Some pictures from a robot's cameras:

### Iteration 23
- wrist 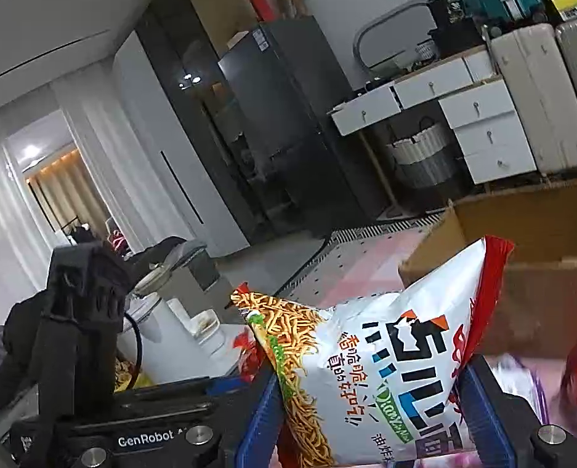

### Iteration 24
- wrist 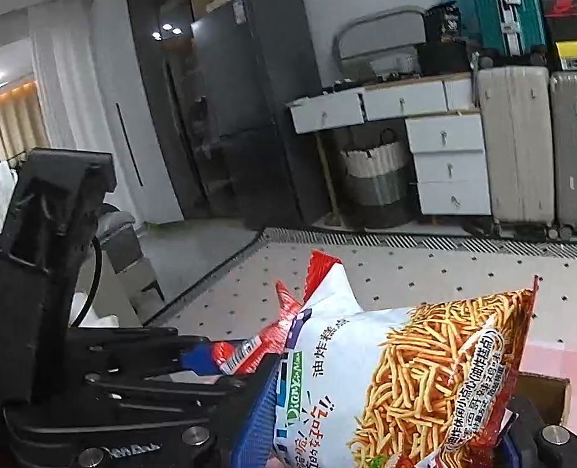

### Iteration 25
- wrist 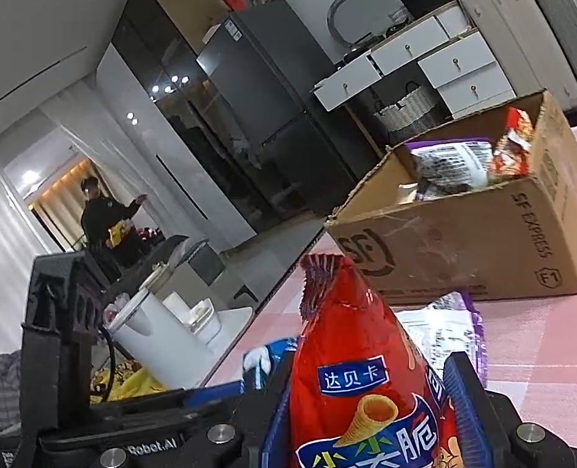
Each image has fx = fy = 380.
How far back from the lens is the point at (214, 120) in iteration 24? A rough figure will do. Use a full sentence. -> Looking through the camera, the point at (214, 120) in iteration 24 is about 2.8 meters away.
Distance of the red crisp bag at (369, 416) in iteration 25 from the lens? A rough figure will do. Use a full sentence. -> The range from the camera to the red crisp bag at (369, 416) in iteration 25 is 0.1 meters.
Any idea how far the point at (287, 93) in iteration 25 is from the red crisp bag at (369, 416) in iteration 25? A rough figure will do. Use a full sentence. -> Going straight from the point at (287, 93) in iteration 25 to the red crisp bag at (369, 416) in iteration 25 covers 2.7 meters.
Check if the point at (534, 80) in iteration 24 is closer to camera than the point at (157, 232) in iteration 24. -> yes
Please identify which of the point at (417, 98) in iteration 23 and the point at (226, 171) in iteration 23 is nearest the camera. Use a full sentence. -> Comparing the point at (417, 98) in iteration 23 with the point at (226, 171) in iteration 23, the nearer to the camera is the point at (417, 98) in iteration 23.
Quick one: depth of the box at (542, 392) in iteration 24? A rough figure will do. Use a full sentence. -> The scene depth at the box at (542, 392) in iteration 24 is 0.3 meters.
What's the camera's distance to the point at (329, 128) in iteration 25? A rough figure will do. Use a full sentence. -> The point at (329, 128) in iteration 25 appears at a camera distance of 2.7 meters.
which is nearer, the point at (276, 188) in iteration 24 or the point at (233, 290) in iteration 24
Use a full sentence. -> From the camera's viewpoint, the closer of the point at (276, 188) in iteration 24 and the point at (233, 290) in iteration 24 is the point at (233, 290) in iteration 24.
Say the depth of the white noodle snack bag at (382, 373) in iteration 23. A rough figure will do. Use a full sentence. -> Looking through the camera, the white noodle snack bag at (382, 373) in iteration 23 is about 0.1 meters away.
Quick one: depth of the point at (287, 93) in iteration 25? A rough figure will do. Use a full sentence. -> The distance from the camera to the point at (287, 93) in iteration 25 is 2.6 meters.
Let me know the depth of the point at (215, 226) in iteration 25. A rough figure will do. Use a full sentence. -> The depth of the point at (215, 226) in iteration 25 is 4.0 meters.
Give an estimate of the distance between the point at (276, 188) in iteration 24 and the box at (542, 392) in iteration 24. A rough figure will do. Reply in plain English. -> Straight-line distance, the point at (276, 188) in iteration 24 to the box at (542, 392) in iteration 24: 2.5 meters.
